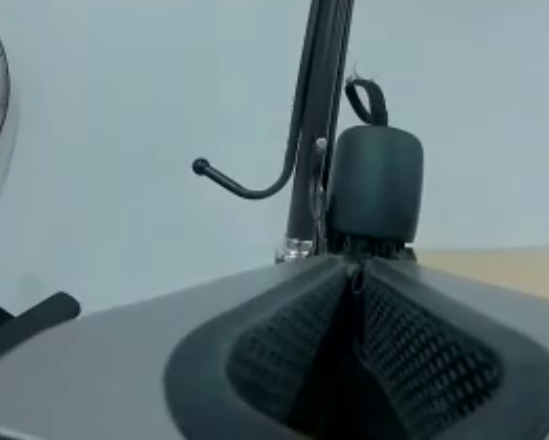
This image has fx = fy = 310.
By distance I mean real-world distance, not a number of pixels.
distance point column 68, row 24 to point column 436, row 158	67 in
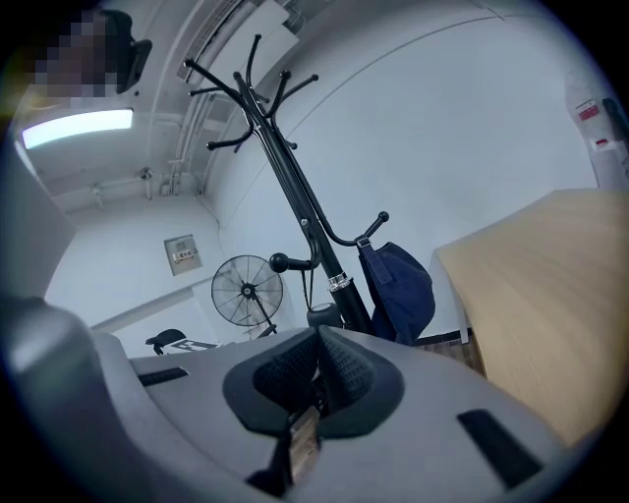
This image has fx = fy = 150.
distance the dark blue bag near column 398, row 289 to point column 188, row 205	125 in
